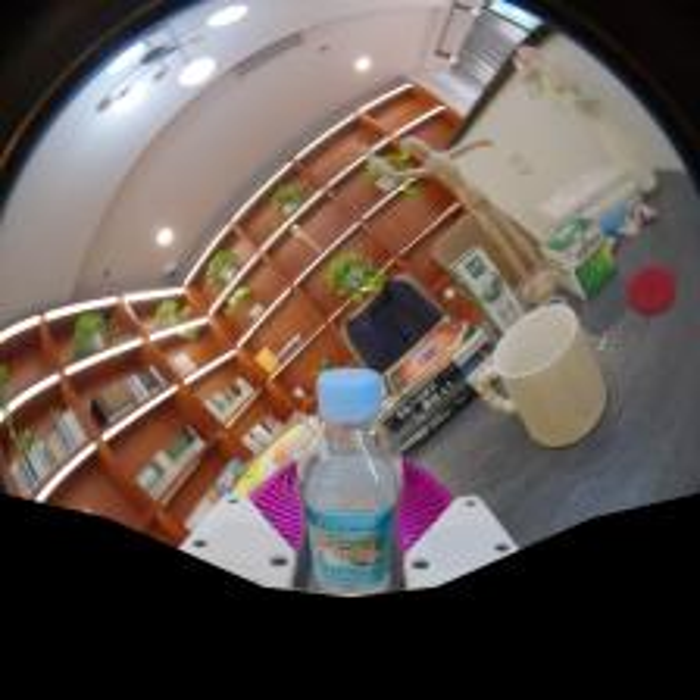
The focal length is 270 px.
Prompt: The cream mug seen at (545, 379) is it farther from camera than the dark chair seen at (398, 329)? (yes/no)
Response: no

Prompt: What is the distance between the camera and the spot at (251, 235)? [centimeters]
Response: 224.4 centimeters

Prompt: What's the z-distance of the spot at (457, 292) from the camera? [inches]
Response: 87.4 inches

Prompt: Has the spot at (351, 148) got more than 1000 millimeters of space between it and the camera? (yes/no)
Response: yes

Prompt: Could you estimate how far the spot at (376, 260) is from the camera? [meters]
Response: 2.234 meters

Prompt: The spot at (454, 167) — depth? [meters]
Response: 0.303 meters

